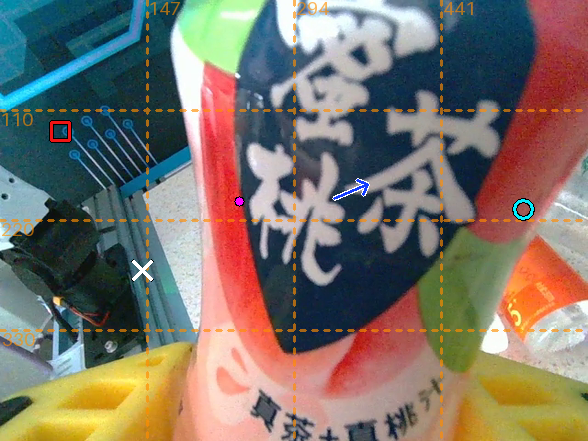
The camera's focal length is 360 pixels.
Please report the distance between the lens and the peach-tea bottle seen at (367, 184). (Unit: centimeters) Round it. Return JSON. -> {"value_cm": 5}
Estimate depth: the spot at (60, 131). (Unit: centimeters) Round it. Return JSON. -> {"value_cm": 63}
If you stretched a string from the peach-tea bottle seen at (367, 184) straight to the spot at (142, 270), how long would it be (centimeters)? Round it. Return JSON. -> {"value_cm": 51}
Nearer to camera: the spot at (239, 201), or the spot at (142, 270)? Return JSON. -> {"value": "spot at (239, 201)"}
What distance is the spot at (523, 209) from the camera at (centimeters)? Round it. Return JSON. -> {"value_cm": 5}
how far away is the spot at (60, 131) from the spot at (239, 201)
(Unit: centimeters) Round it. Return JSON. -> {"value_cm": 72}
